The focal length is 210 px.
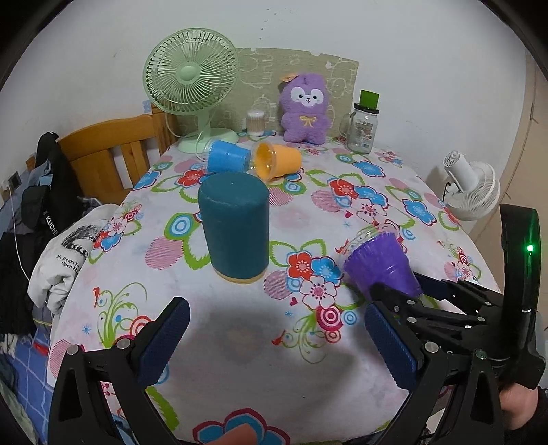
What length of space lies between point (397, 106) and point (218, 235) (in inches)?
29.50

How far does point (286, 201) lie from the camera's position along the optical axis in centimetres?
33.6

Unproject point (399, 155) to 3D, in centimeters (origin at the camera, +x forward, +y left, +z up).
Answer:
(67.1, -48.3, 32.2)

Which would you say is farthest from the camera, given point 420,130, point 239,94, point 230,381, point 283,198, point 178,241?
point 420,130

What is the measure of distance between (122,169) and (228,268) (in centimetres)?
75.3

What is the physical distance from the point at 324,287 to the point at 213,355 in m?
0.137

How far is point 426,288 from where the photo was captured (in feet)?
0.565

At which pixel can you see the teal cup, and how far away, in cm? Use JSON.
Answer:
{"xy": [235, 228], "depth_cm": 16.8}

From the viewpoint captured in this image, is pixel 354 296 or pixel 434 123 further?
pixel 434 123

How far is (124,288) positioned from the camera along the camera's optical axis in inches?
8.02

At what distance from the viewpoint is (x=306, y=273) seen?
239mm

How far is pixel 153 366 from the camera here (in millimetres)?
63

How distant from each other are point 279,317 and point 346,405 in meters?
0.111

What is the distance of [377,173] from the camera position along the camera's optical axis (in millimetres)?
447

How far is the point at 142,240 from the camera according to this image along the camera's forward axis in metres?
0.262

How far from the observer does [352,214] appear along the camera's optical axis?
0.322 meters

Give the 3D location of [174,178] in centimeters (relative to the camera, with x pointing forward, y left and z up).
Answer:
(38.7, 20.8, 12.5)

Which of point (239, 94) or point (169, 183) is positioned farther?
point (239, 94)
